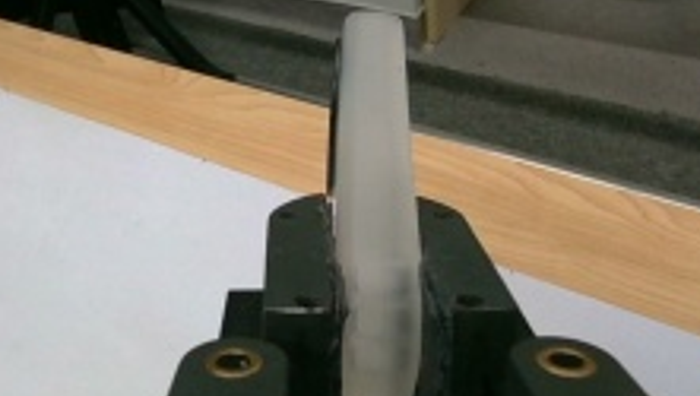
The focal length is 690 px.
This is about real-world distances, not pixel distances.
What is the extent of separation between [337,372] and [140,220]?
0.339m

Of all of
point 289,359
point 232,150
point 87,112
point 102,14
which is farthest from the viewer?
point 102,14

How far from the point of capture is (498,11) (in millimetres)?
1673

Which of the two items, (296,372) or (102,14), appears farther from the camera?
(102,14)

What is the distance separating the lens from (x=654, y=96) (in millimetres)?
1391

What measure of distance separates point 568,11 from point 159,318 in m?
1.508

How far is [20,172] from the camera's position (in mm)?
441

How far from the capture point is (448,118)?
143.3cm

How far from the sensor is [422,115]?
144.5cm

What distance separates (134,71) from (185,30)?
132.1cm

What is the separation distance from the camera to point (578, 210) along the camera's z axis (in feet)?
1.295

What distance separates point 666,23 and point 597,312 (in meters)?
1.431

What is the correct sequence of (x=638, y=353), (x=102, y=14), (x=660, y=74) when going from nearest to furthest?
(x=638, y=353) → (x=660, y=74) → (x=102, y=14)

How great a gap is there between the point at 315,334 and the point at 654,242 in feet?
1.112

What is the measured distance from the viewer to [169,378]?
318 mm

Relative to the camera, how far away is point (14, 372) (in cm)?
32.9

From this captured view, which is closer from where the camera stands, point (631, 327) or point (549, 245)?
point (631, 327)

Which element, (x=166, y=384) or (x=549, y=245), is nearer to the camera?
(x=166, y=384)

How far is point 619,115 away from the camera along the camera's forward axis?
137.6 centimetres

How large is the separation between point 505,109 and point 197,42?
2.645 ft

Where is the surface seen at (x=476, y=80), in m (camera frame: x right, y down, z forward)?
(0.268, -0.250, 1.503)

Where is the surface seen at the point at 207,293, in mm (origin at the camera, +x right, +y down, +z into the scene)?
(-74, 49, 353)

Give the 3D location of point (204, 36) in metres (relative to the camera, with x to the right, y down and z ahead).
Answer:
(-0.381, -0.420, 1.776)
